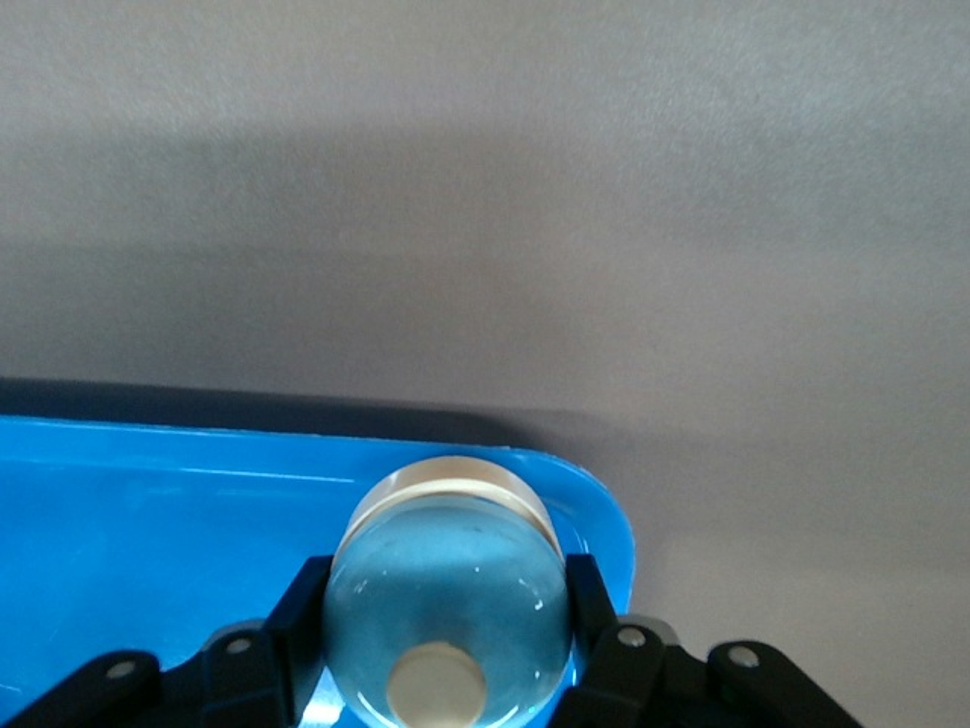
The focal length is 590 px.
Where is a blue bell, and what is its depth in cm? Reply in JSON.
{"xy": [446, 593], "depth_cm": 12.0}
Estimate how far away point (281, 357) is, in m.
0.183
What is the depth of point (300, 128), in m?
0.160
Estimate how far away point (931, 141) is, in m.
0.153
